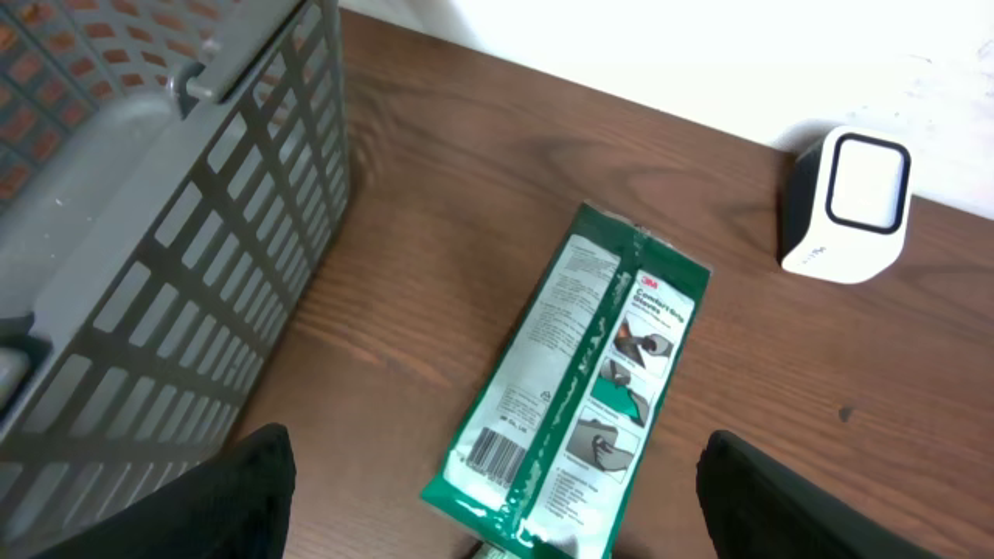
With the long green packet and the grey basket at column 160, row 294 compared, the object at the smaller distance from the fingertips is the grey basket.
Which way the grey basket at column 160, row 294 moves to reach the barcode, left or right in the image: right.
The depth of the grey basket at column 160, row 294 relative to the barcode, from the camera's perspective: closer.
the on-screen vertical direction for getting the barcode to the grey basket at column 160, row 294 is up
